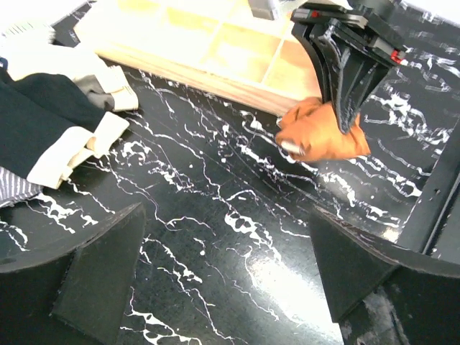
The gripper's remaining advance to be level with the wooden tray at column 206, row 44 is 0.39 metres.
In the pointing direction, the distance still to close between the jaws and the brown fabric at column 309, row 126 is 0.14 metres.
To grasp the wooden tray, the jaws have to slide left.
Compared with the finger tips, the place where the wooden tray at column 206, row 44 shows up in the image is higher.
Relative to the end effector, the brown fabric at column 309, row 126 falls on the right.
